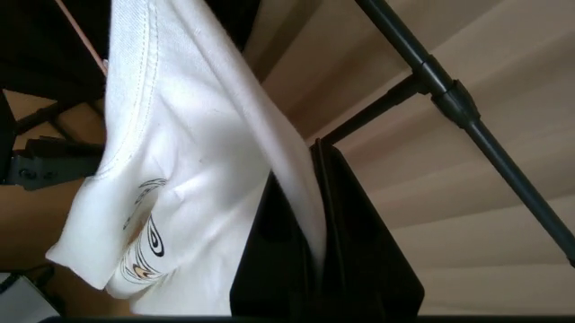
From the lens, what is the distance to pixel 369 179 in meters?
0.790

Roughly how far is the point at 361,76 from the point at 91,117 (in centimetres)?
113.5

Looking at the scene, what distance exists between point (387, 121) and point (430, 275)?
1.744 ft

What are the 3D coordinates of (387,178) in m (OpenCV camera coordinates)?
(0.265, 0.037, 0.751)

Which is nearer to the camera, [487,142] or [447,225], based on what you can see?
[487,142]

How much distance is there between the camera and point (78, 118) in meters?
1.169

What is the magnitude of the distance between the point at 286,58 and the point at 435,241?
623mm

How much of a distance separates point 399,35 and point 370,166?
50.7 centimetres

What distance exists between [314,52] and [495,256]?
63.7cm

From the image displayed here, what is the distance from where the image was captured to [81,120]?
117.2 centimetres

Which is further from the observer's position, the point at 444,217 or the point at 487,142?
the point at 444,217

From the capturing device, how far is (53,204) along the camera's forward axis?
103.2 cm

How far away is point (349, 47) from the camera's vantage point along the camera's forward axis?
1.971 ft

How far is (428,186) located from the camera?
678mm

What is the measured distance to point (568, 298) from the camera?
0.614 meters

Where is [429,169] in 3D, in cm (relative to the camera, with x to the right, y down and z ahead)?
(32.4, 1.0, 64.7)

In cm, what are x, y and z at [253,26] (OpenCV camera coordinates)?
(-8.0, -34.6, 71.6)

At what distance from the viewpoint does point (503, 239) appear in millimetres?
629

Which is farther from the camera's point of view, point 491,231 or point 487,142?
point 491,231

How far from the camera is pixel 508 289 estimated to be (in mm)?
708

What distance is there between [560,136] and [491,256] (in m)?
0.351
